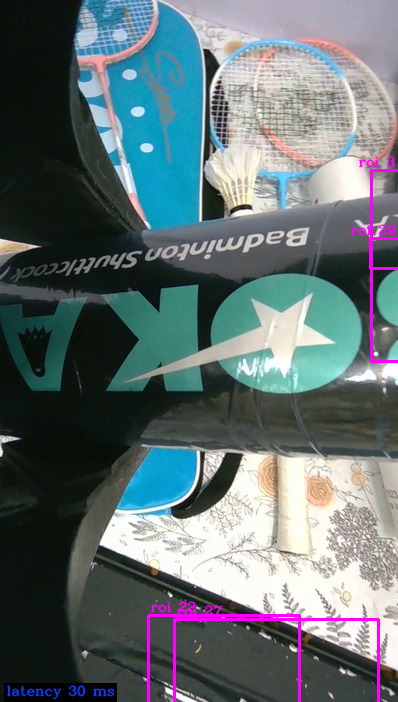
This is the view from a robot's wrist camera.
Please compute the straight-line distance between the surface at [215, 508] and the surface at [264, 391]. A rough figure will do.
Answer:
The distance separating the surface at [215, 508] and the surface at [264, 391] is roughly 29 cm.
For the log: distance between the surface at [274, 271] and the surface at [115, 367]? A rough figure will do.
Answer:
The segment joining the surface at [274, 271] and the surface at [115, 367] has a length of 4 cm.
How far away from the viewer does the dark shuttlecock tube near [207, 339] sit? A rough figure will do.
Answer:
Measured from the camera, the dark shuttlecock tube near [207, 339] is 7 cm away.
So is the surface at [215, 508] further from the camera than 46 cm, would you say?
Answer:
No.
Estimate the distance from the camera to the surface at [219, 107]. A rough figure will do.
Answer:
The camera is separated from the surface at [219, 107] by 48 cm.
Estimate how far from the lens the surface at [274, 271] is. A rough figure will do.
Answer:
In camera coordinates, the surface at [274, 271] has a depth of 7 cm.
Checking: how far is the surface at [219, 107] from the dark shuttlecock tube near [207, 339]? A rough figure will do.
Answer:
The straight-line distance between the surface at [219, 107] and the dark shuttlecock tube near [207, 339] is 52 cm.
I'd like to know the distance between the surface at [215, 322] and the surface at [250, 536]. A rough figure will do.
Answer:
In the real scene, the surface at [215, 322] and the surface at [250, 536] are separated by 31 cm, point to point.
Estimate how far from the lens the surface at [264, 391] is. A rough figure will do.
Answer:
The z-distance from the camera to the surface at [264, 391] is 7 cm.
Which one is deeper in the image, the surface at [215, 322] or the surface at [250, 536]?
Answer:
Between the surface at [250, 536] and the surface at [215, 322], the greater distance from the camera belongs to the surface at [250, 536].
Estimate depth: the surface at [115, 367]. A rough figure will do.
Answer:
The scene depth at the surface at [115, 367] is 8 cm.
